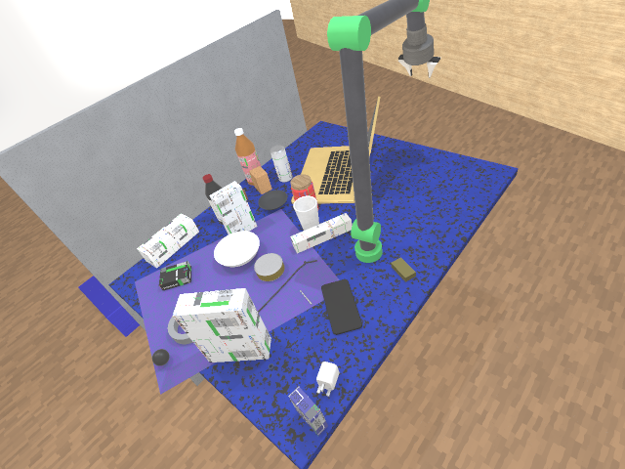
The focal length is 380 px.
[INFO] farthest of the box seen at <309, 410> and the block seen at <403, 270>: the block
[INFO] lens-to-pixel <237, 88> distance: 1.46m
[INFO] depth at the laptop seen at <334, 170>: 1.40m
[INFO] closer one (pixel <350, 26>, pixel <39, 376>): pixel <350, 26>
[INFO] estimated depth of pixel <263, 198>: 1.36m
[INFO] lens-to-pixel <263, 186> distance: 1.38m
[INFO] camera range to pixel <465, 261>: 2.13m
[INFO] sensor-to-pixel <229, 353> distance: 0.91m
